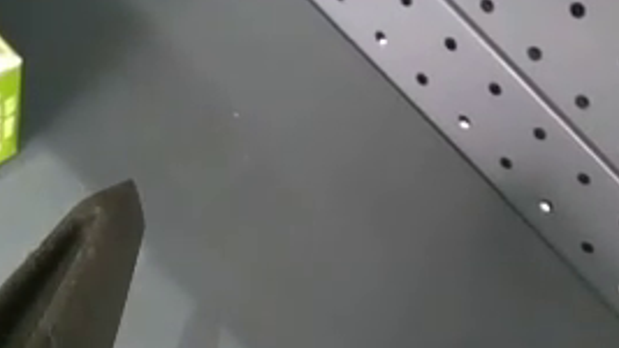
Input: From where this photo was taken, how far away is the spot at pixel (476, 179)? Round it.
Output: Close to 34 cm.
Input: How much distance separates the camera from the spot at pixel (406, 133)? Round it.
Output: 34 cm, roughly.
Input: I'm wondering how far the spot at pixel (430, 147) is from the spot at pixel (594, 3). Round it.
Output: It's about 10 cm.
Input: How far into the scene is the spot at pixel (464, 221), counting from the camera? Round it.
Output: Its depth is about 33 cm.
